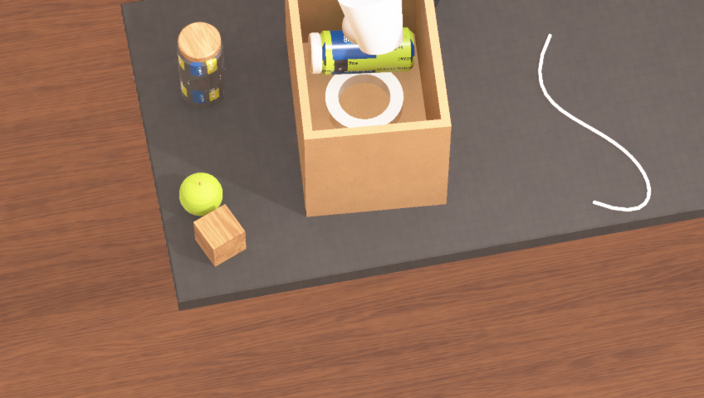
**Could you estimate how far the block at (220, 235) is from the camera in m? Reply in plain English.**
As far as I can tell, the block at (220, 235) is 3.98m from the camera.

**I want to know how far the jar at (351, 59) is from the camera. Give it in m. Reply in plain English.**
The depth at the jar at (351, 59) is 4.09m.

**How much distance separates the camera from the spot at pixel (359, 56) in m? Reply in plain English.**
The spot at pixel (359, 56) is at a depth of 4.09m.

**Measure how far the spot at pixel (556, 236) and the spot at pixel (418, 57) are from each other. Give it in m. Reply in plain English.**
Going straight from the spot at pixel (556, 236) to the spot at pixel (418, 57) covers 0.35m.

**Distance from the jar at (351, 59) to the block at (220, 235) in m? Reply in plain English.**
As the crow flies, the block at (220, 235) to the jar at (351, 59) is 0.33m.

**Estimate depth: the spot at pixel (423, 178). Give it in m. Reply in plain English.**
Measured from the camera, the spot at pixel (423, 178) is 4.00m away.

